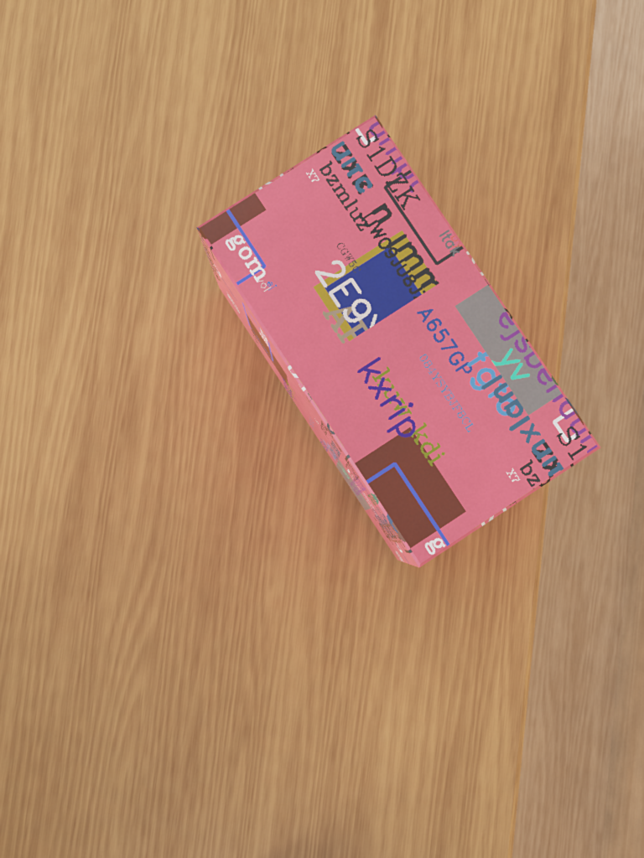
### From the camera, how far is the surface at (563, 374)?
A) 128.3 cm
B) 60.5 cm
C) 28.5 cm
A

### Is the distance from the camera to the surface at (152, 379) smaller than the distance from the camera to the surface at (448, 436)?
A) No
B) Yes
A

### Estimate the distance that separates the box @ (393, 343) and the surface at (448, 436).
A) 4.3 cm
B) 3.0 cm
B

